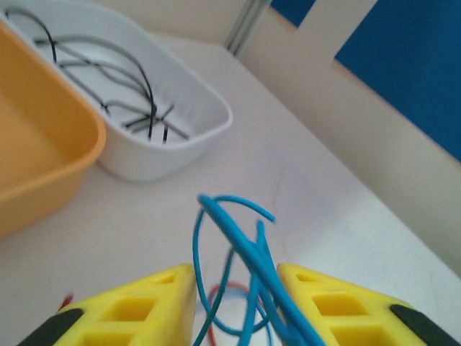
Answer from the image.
### Along the tool's pointing axis, how far past the tip is the orange tray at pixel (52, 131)?
16.7 cm from the fingertips.

### Is the target, the orange tray, left or right of where the fingers are?
Confirmed: left.

